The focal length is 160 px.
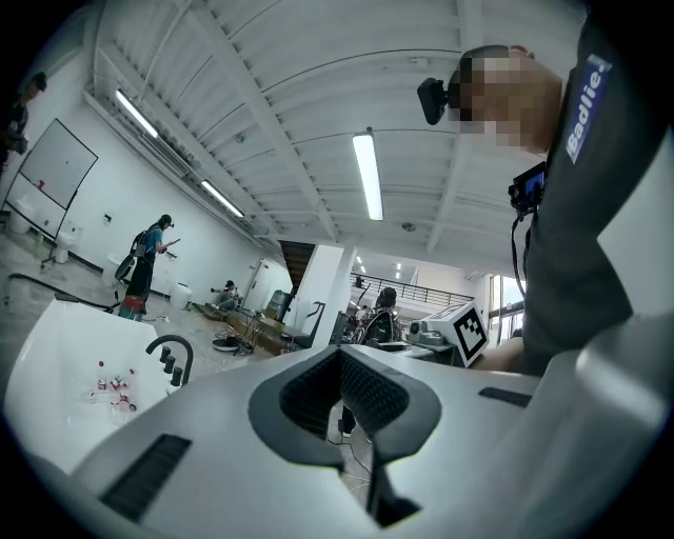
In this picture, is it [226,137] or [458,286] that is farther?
[458,286]

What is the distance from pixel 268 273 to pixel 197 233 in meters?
2.465

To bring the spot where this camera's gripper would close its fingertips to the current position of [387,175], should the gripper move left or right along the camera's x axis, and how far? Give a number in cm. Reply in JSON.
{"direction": "right", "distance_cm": 63.3}

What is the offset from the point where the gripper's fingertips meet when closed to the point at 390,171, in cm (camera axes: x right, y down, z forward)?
(65.4, -129.4, 165.9)

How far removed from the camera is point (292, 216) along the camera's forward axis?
11.595 feet

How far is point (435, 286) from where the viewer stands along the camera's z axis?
682.7 cm

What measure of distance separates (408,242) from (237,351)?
3.846 m

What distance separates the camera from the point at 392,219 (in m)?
2.605

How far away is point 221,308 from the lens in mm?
3807

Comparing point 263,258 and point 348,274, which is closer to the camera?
point 348,274

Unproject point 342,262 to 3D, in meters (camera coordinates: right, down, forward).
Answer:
(0.106, -0.134, 3.348)

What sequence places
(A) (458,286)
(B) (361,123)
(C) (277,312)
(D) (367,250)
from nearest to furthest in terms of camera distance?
(B) (361,123) → (D) (367,250) → (C) (277,312) → (A) (458,286)

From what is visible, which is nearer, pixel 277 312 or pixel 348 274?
pixel 348 274

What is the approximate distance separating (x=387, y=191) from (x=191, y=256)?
16.161 feet

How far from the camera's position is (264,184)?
2718 millimetres

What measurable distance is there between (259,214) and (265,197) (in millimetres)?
602

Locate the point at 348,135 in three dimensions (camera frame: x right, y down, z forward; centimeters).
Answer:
(11.6, -151.0, 147.7)

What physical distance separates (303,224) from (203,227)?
2.906m

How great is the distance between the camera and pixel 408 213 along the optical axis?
2363 millimetres

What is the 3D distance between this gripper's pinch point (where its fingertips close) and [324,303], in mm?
3729

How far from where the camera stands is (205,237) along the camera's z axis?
3.709 metres

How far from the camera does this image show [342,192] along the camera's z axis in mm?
2394

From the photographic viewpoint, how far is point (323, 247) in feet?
13.233

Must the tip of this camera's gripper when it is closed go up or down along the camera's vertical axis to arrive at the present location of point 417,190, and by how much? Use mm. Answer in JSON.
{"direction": "up", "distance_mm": 1118}

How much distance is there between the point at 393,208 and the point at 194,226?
15.864 feet

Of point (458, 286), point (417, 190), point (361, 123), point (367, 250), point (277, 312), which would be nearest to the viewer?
point (361, 123)

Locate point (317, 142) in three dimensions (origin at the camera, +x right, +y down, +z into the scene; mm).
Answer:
(-251, -1574, 1661)
